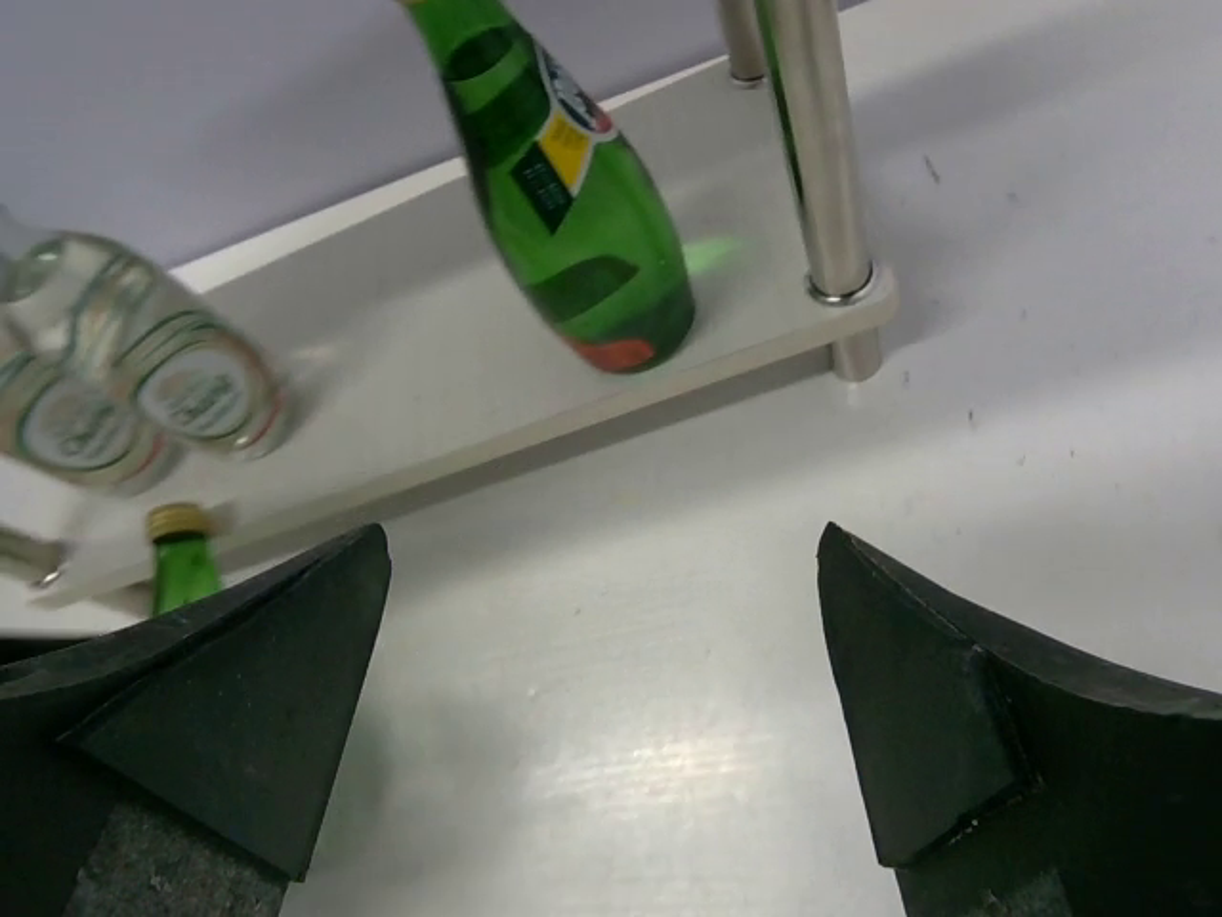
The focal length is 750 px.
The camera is 32.6 cm above the table.
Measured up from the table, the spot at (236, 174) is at 5.6 cm.
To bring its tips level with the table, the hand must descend 19.7 cm.
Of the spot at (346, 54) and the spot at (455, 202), the spot at (346, 54) is higher.
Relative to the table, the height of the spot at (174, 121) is 10.9 cm.
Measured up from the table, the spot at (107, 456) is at 10.3 cm.
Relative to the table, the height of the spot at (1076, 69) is 0.0 cm.
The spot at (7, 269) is 20.3 cm above the table.
